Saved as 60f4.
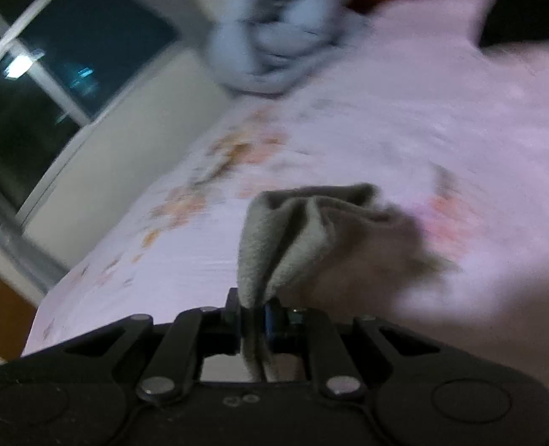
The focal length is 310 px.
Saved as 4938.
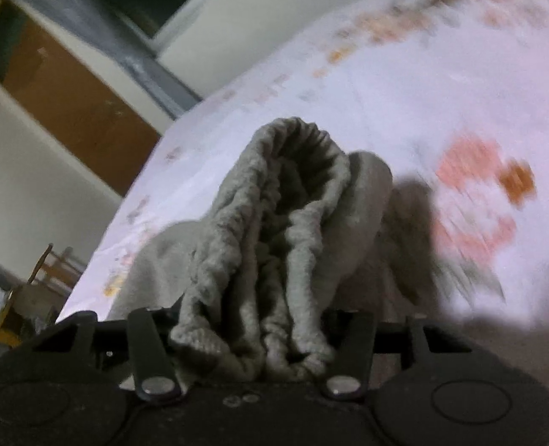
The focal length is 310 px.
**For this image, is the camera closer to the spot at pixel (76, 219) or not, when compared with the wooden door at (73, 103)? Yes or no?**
No.

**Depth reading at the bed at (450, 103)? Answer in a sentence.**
The image puts the bed at (450, 103) at a depth of 0.9 feet.

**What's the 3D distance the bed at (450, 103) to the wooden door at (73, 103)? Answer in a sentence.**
Measured point to point, the bed at (450, 103) and the wooden door at (73, 103) are 8.0 feet apart.

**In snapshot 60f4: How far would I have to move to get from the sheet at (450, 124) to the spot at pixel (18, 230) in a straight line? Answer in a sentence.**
As the crow flies, the sheet at (450, 124) to the spot at pixel (18, 230) is 7.1 feet.

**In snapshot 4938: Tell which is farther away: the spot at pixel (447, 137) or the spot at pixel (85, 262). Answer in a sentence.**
Of the spot at pixel (447, 137) and the spot at pixel (85, 262), the more remote from the camera is the spot at pixel (85, 262).

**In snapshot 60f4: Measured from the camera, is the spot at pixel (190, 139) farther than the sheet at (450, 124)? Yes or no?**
Yes.

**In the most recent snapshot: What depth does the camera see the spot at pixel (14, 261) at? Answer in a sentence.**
The spot at pixel (14, 261) is at a depth of 5.4 feet.

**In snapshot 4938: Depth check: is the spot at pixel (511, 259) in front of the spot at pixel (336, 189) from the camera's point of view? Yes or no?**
No.

